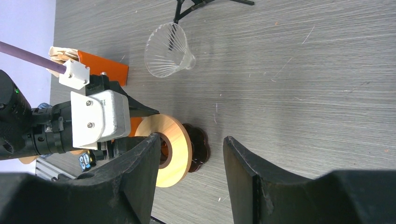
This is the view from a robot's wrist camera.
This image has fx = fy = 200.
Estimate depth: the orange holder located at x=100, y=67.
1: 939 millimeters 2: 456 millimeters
2
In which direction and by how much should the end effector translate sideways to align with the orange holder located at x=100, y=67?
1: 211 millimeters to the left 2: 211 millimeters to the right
1
